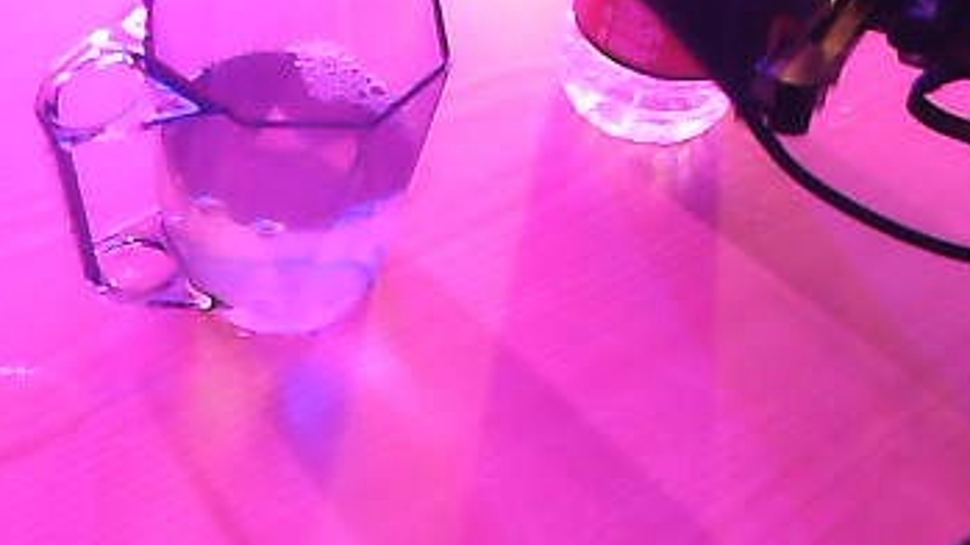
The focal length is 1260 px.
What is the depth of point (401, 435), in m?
0.373
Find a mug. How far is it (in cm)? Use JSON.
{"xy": [282, 59], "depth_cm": 37.3}
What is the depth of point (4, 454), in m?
0.351
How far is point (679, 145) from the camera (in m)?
0.464
